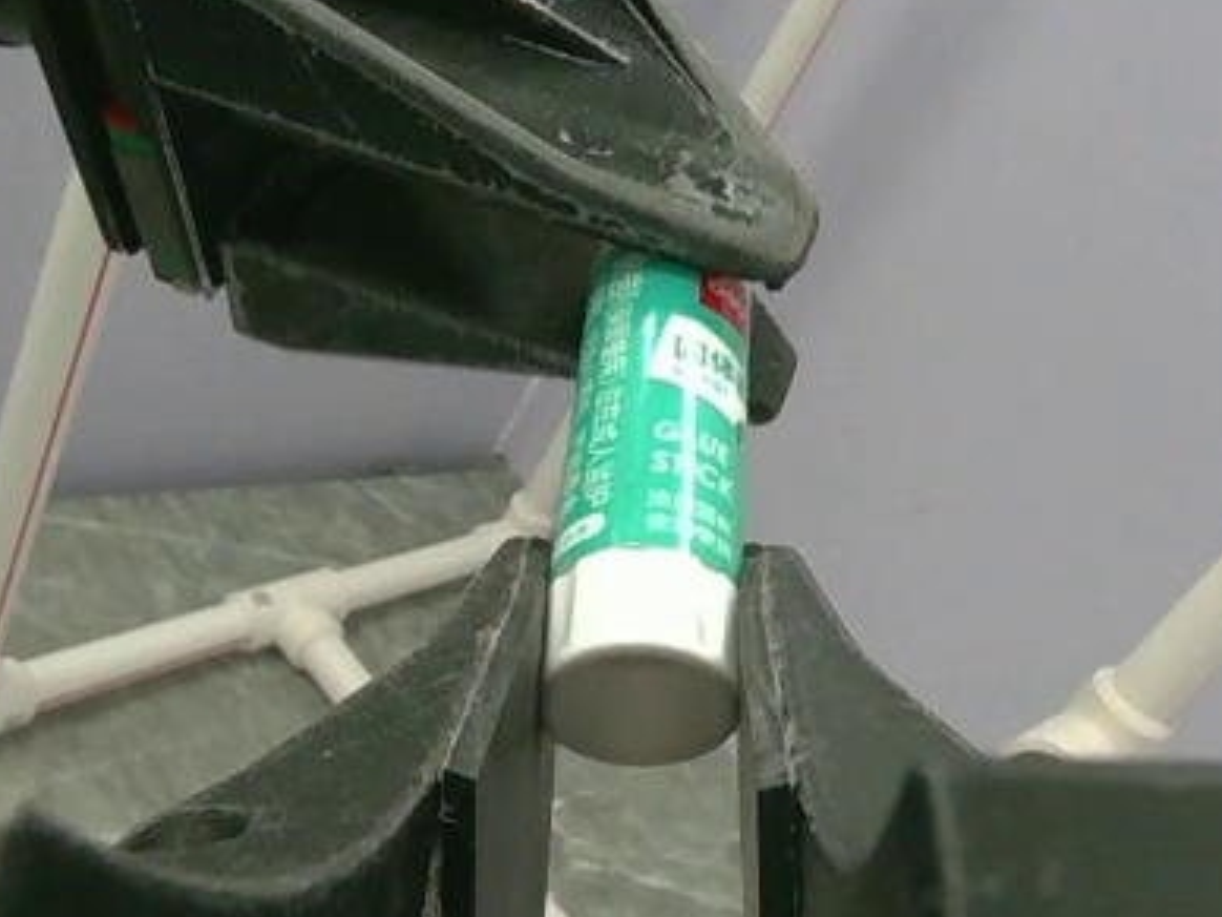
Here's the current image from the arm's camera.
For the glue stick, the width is 2 cm.
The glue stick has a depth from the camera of 13 cm.
